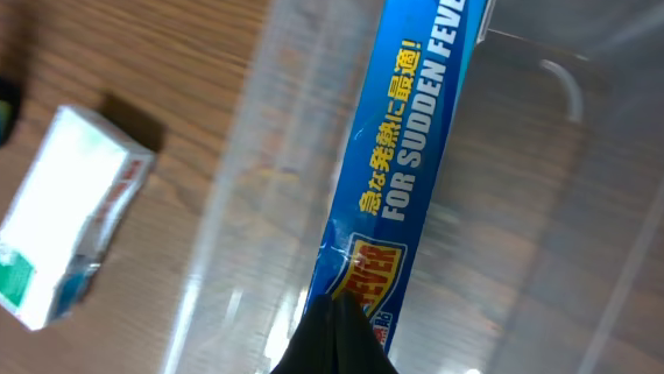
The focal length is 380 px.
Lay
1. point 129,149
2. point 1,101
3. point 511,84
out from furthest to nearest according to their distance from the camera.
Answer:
point 1,101, point 129,149, point 511,84

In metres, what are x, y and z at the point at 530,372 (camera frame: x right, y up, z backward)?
(0.100, -0.094, -0.190)

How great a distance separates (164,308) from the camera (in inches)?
9.00

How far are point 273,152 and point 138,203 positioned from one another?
3.61 inches

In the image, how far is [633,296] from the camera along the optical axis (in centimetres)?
17.8

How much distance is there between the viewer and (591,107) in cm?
17.7

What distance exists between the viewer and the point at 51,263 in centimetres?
20.7

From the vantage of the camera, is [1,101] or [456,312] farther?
[1,101]

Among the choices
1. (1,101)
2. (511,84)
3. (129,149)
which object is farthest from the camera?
(1,101)

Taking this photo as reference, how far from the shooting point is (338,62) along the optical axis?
0.20 meters

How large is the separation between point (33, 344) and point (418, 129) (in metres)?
0.29

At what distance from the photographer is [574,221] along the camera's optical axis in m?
0.18

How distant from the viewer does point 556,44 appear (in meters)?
0.18

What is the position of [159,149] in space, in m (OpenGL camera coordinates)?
(-0.102, 0.022, -0.223)

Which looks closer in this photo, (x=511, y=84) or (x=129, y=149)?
(x=511, y=84)

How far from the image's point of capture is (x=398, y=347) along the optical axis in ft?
0.66

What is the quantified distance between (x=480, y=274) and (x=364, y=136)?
0.435 feet

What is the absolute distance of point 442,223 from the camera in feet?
0.63

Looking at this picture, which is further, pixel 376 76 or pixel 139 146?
pixel 139 146

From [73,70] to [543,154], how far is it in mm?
272

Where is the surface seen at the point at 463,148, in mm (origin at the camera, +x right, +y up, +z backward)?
(66, 19, -189)

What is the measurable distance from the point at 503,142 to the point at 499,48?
4.6 cm

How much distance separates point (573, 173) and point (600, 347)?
8.6 cm
